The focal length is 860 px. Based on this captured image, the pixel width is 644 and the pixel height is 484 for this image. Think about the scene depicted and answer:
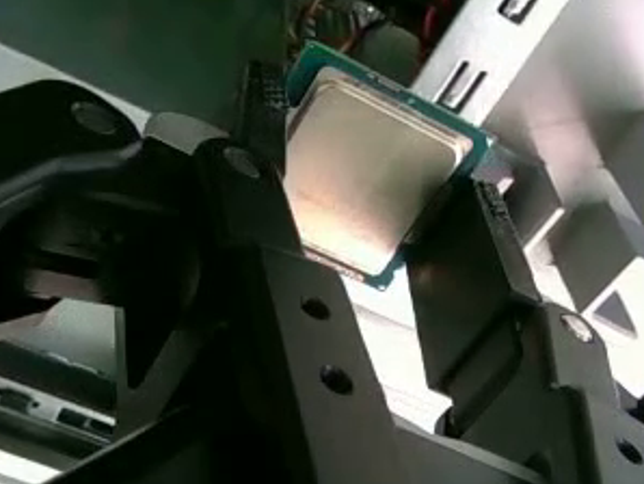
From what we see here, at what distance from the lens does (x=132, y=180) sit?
0.11m

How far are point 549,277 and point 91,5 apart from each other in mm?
264

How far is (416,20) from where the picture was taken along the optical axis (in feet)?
0.58

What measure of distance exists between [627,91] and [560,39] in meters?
0.04

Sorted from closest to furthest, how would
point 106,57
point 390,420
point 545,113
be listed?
point 390,420 < point 106,57 < point 545,113

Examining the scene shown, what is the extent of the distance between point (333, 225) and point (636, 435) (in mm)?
71

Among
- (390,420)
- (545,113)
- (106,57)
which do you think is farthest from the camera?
(545,113)

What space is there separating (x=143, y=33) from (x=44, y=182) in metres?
0.14

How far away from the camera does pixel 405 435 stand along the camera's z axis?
3.47 inches

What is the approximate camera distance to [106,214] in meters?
0.10

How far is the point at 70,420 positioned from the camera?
0.23 metres

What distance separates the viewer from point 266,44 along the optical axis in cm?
26.2

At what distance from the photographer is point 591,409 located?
9.9 cm

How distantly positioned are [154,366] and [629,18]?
0.29 meters

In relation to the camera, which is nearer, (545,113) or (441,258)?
(441,258)

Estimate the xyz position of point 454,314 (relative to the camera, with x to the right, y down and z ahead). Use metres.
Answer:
(0.021, 0.011, 0.137)

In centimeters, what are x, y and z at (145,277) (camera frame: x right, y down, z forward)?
(-2.3, 0.5, 11.0)

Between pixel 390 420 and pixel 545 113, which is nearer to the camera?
pixel 390 420

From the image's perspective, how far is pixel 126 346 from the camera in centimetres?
11.0

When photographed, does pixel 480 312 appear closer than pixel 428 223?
Yes

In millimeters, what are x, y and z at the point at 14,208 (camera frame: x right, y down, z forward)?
(-33, -4, 92)

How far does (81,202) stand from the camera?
10.1 cm

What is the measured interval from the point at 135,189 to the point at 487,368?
5.7 cm
